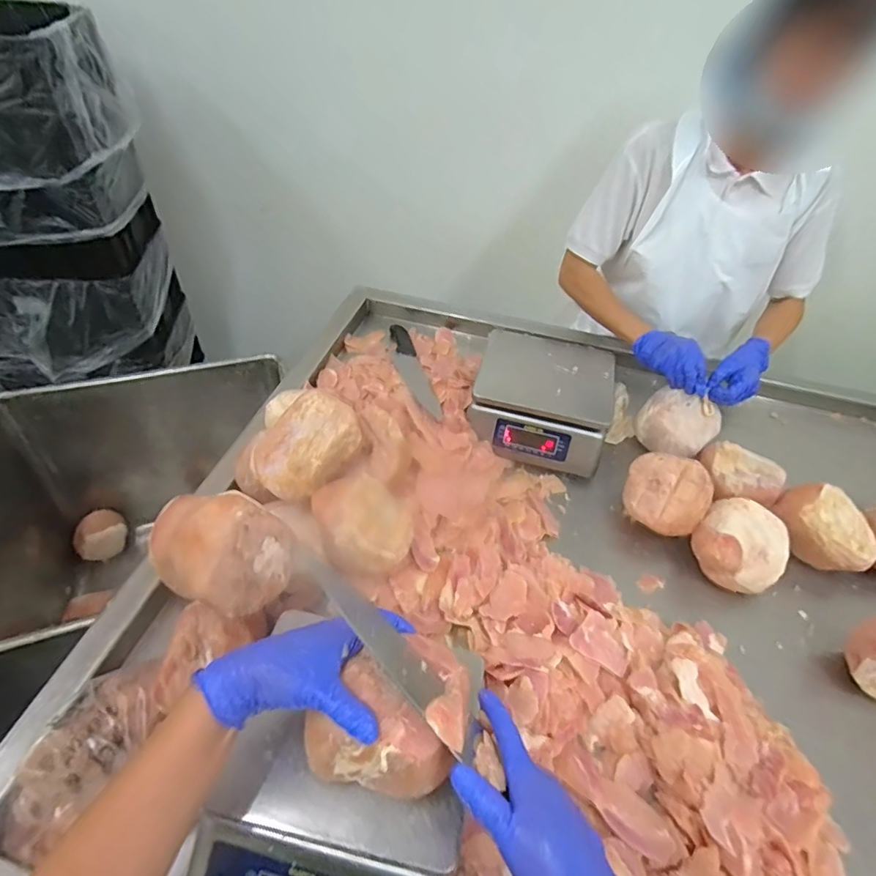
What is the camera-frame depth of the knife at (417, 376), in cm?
96.3
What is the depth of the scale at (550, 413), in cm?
90.5
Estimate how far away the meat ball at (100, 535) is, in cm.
139.6
